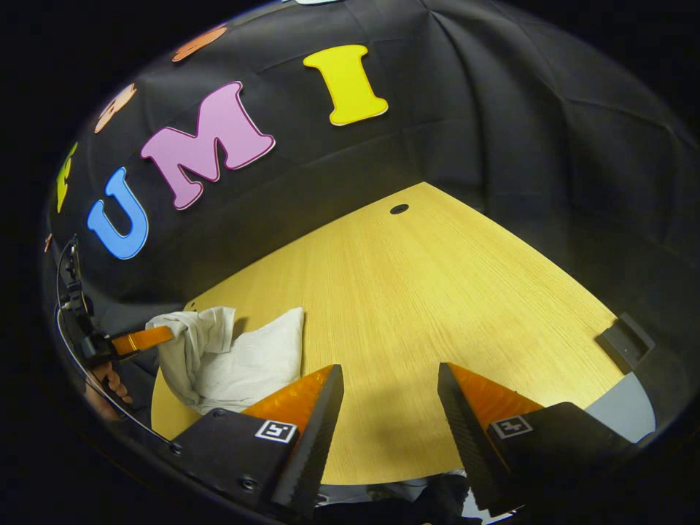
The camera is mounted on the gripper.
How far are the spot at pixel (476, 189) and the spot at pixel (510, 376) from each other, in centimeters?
66.7
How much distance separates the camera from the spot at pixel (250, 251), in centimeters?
76.4
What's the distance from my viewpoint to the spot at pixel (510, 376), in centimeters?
17.8
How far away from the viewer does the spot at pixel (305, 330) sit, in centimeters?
39.9
